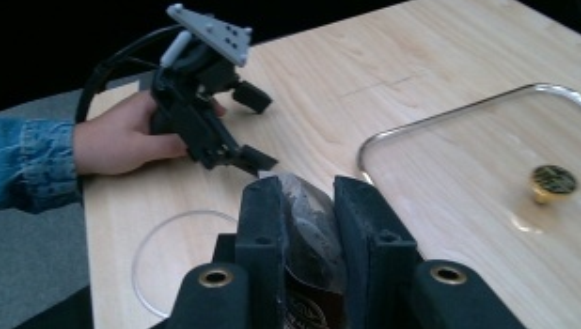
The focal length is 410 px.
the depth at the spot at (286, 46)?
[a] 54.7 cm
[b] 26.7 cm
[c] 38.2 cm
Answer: a
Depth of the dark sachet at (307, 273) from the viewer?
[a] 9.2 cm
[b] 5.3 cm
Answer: a
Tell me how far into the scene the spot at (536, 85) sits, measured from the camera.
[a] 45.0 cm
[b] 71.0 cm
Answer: a
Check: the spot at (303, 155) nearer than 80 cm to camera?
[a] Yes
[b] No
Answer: a
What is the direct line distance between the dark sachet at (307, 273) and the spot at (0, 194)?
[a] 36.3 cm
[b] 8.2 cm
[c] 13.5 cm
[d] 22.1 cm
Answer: a
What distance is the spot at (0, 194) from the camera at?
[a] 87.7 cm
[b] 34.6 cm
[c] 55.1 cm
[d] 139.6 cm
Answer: b
